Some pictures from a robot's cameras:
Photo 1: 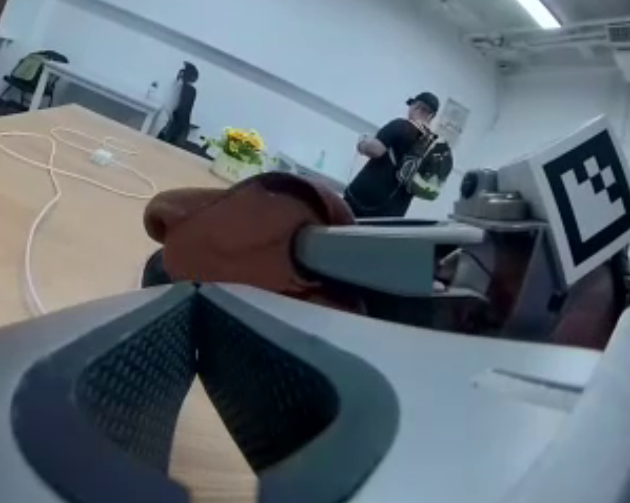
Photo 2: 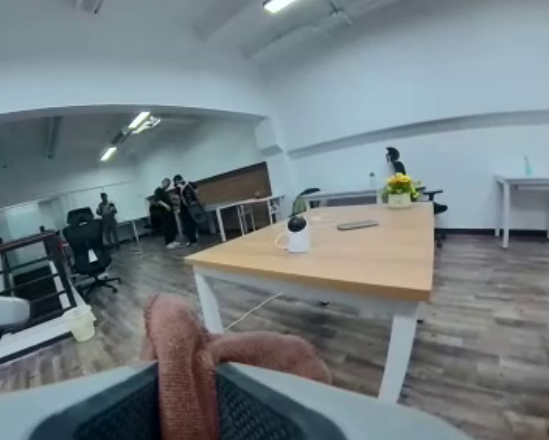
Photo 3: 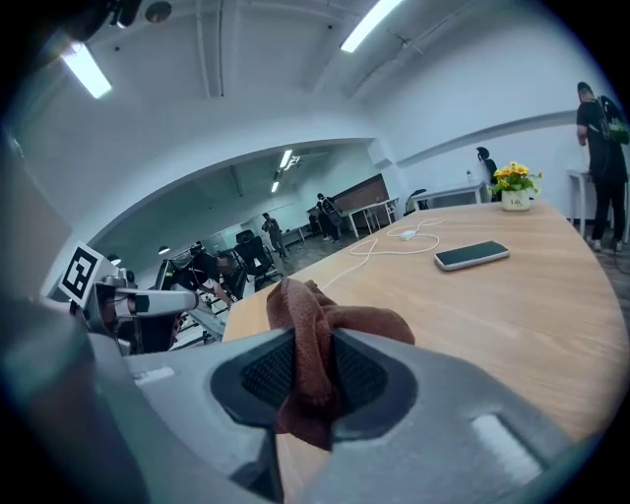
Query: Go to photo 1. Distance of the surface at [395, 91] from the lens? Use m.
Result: Along the camera's viewing axis, the surface at [395, 91] is 3.48 metres out.
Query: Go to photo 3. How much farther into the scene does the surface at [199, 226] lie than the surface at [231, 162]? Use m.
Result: The surface at [199, 226] is farther from the camera than the surface at [231, 162] by 2.77 metres.
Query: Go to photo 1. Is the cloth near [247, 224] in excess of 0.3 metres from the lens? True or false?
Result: false
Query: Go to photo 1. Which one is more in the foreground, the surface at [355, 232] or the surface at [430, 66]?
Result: Checking the surface at [355, 232] against the surface at [430, 66], the one with less depth is the surface at [355, 232].
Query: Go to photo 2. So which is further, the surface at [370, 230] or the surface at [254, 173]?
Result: Of the surface at [370, 230] and the surface at [254, 173], the camera is farther from the surface at [254, 173].
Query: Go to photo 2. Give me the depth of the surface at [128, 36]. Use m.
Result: The distance from the camera to the surface at [128, 36] comes out to 2.02 metres.
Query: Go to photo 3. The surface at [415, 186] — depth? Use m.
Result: Seen from the camera, the surface at [415, 186] lies at a depth of 2.56 metres.
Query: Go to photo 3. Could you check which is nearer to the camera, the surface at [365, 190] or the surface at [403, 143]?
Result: Of the surface at [365, 190] and the surface at [403, 143], nearest the camera position is the surface at [403, 143].
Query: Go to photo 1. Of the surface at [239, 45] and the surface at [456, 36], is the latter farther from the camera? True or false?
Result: true
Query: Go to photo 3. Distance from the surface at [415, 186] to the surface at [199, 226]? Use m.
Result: As the crow flies, the surface at [199, 226] to the surface at [415, 186] is 6.57 metres.
